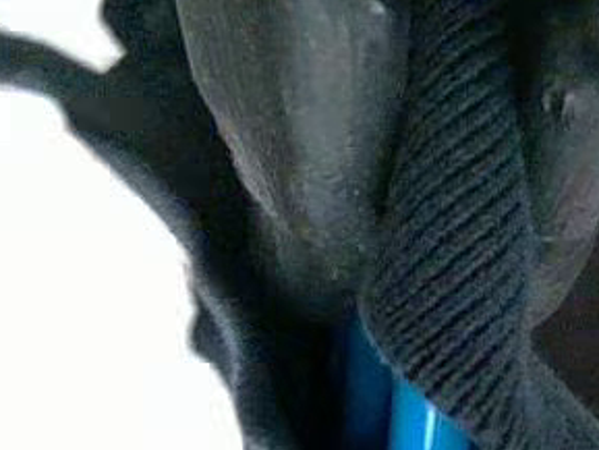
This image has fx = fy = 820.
pixel 510,359 z-depth: 2.4 inches
camera-to-pixel 367,260 distance: 2.9 inches
farther item, pixel 488,407 vs pixel 361,415: pixel 361,415
sensor-to-pixel 504,444 distance: 2.5 inches
camera-to-pixel 328,150 distance: 2.4 inches
d(pixel 386,336, pixel 361,415): 1.2 inches
pixel 386,336 camera distance: 2.4 inches
